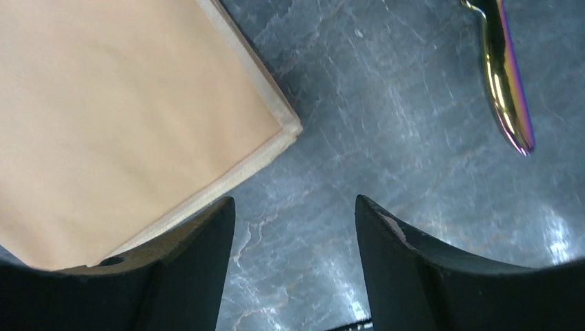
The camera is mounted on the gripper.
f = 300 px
- What's the depth of the spot at pixel (199, 88) in this frame?
1: 11.1 cm
2: 30.9 cm
3: 18.5 cm
4: 6.7 cm
- 3
- distance the spot at pixel (374, 207) and the spot at pixel (498, 303)
1: 7.6 cm
2: 10.8 cm
- 1
- How far from the camera would you say the spot at pixel (409, 117) is?
1: 9.5 cm
2: 18.9 cm
- 2
- How far are the spot at pixel (399, 87) and the spot at pixel (136, 200) from each other?
1: 14.1 cm
2: 20.1 cm
- 2
- Camera-to-spot at pixel (374, 207) range?
1: 12.3 cm
2: 18.8 cm
3: 8.1 cm
4: 28.7 cm
- 1
